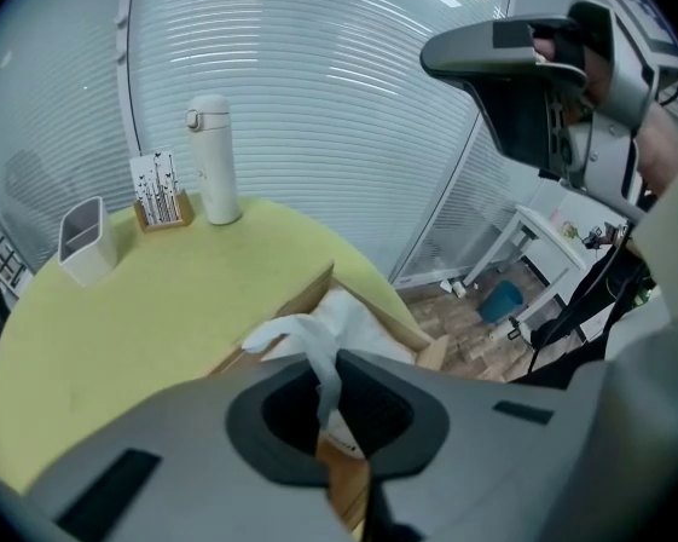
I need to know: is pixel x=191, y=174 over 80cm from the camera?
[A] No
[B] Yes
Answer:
[A]
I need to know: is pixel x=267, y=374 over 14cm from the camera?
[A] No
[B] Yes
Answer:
[A]
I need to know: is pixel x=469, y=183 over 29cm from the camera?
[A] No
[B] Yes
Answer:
[B]
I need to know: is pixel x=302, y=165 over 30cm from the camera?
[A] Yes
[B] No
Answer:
[A]
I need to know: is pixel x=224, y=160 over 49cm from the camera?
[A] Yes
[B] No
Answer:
[B]
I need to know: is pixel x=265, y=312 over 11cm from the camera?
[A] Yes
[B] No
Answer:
[A]
